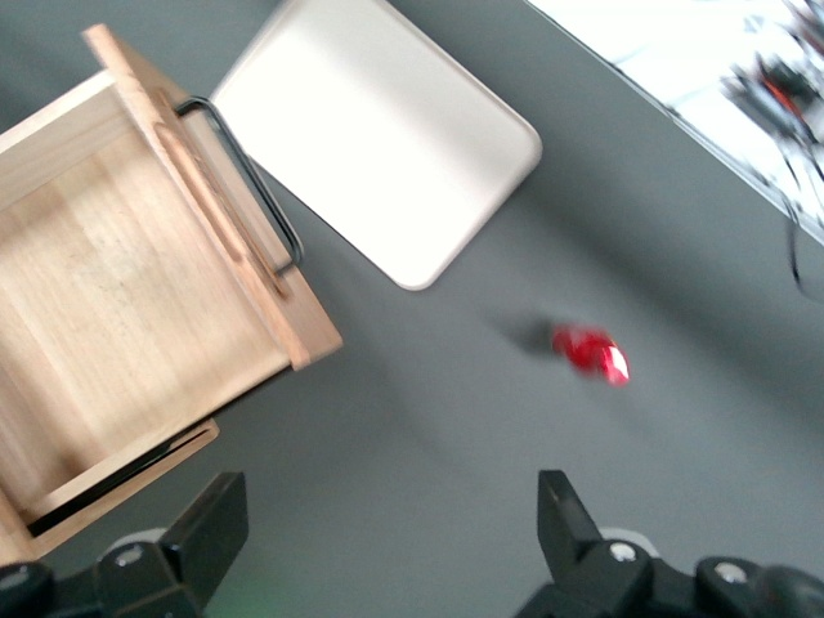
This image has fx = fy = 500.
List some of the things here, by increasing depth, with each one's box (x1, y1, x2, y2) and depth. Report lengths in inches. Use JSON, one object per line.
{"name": "wooden drawer box", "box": [0, 26, 340, 564], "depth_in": 17.5}
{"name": "red shiny object", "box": [552, 324, 630, 386], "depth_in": 22.5}
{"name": "white rectangular tray", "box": [214, 0, 541, 290], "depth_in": 25.7}

